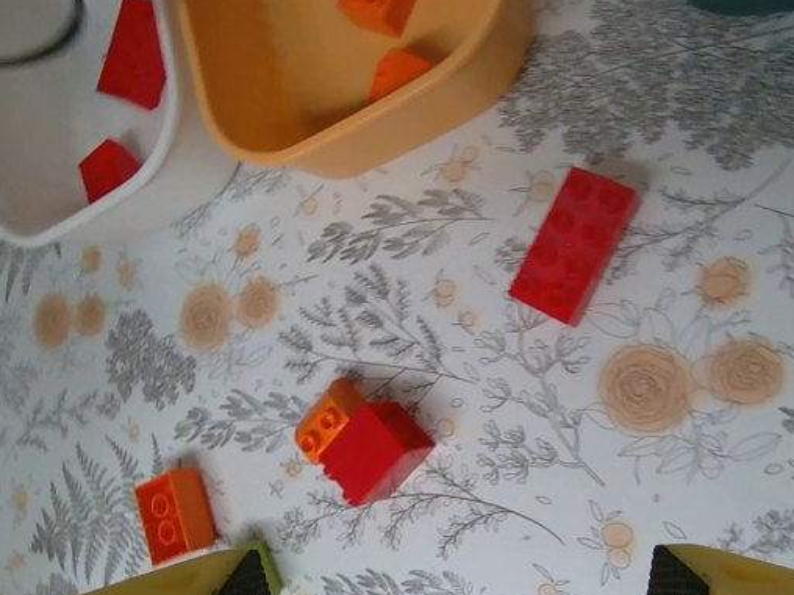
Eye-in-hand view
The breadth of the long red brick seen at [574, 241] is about 3.4cm.
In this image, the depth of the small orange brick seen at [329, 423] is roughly 29.6cm.
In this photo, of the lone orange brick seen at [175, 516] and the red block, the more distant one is the lone orange brick.
